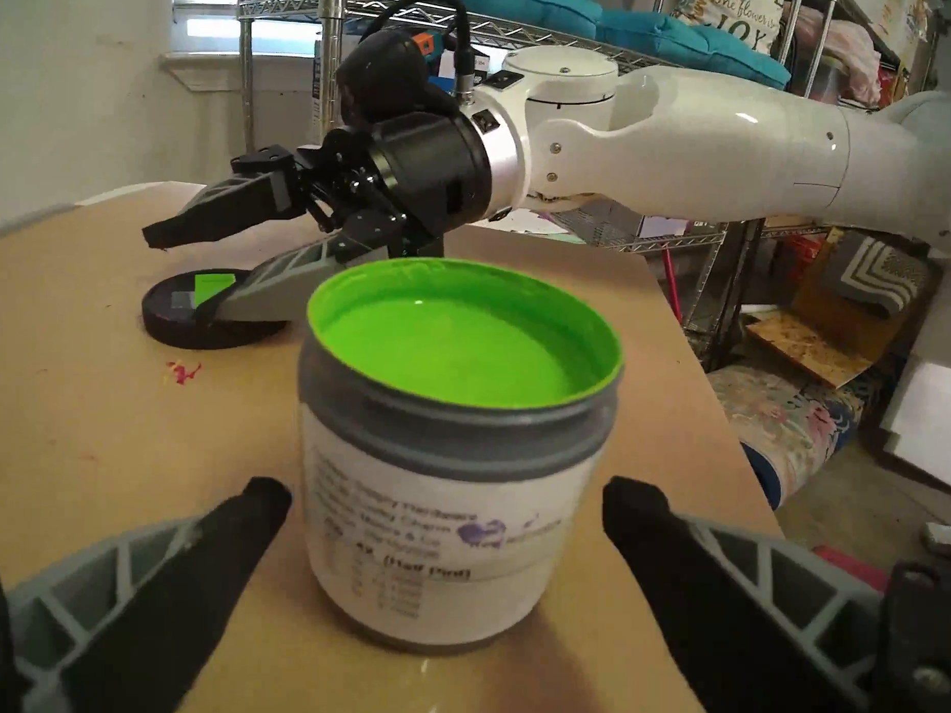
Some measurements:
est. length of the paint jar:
10 centimeters.
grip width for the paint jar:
6 centimeters.
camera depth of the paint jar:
9 centimeters.
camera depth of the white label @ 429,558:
10 centimeters.
